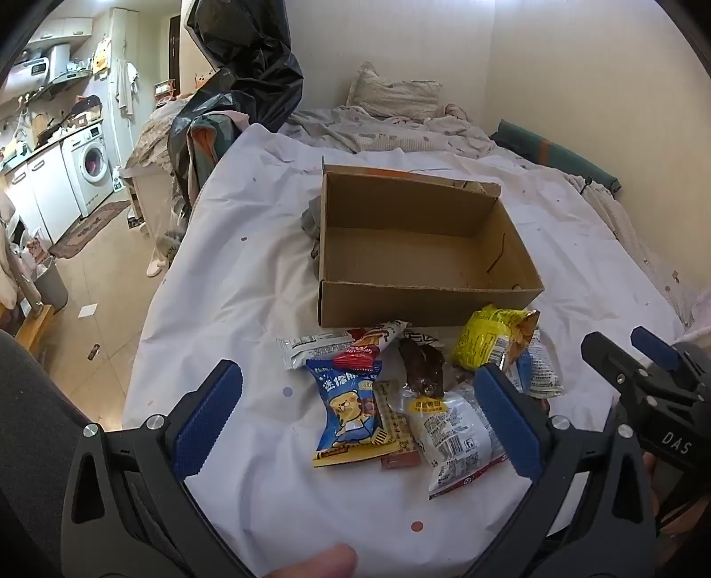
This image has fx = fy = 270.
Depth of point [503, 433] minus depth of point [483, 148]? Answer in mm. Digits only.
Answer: -969
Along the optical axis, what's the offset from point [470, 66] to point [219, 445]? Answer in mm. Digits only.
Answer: -1124
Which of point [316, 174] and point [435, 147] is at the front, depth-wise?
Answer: point [316, 174]
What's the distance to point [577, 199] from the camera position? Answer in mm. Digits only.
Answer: 651
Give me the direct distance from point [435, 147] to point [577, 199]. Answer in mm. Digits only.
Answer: 570
